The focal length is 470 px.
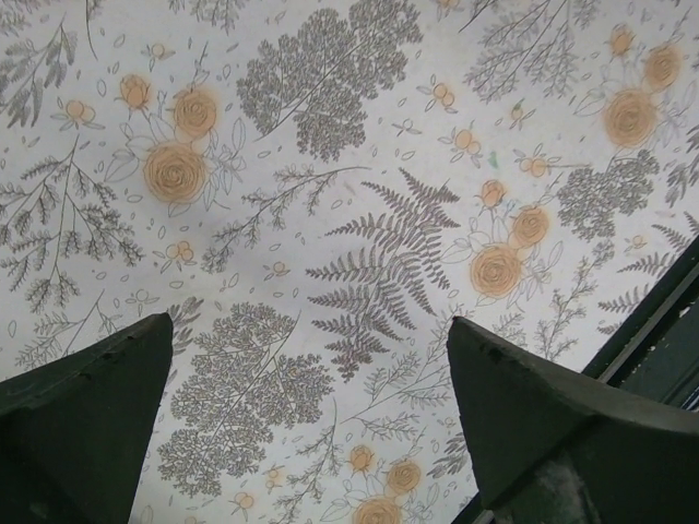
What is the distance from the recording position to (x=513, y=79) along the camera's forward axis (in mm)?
336

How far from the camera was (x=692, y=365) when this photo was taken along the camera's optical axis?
0.402m

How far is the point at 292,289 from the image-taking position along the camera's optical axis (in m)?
0.328

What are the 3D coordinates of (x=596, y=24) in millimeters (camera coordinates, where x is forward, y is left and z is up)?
(341, -172, 166)

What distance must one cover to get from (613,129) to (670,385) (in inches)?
8.49

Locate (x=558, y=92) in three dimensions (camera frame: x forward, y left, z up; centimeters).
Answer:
(34.4, -14.7, 12.0)

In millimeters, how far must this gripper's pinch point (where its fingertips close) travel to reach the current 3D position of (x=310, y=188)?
185

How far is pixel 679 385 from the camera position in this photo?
403 mm

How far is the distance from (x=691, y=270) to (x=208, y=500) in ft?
1.366

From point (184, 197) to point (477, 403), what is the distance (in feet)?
0.798

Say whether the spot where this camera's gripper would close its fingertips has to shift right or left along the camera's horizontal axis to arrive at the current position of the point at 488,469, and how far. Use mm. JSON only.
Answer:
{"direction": "right", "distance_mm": 47}

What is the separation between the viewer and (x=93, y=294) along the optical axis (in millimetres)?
301

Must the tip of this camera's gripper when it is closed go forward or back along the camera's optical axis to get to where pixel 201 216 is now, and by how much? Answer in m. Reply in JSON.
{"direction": "forward", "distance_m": 0.159}

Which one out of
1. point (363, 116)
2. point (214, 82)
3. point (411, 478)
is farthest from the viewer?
point (411, 478)

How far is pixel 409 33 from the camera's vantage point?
316 mm

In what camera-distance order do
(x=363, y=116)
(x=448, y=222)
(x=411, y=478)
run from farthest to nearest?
(x=411, y=478)
(x=448, y=222)
(x=363, y=116)

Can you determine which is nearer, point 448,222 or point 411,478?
point 448,222

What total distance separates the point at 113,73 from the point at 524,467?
30.7 centimetres

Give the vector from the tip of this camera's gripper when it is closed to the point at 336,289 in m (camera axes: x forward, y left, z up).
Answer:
(0.186, -0.004, 0.001)

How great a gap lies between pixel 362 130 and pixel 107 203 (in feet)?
0.574

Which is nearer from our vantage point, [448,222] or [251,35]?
[251,35]

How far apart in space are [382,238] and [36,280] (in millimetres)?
234

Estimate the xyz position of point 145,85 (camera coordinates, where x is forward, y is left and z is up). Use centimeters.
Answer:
(28.8, 12.9, 11.2)

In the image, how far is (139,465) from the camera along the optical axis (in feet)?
0.379

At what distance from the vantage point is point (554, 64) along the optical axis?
13.38 inches

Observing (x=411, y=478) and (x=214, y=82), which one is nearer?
(x=214, y=82)

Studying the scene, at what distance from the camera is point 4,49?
0.881ft
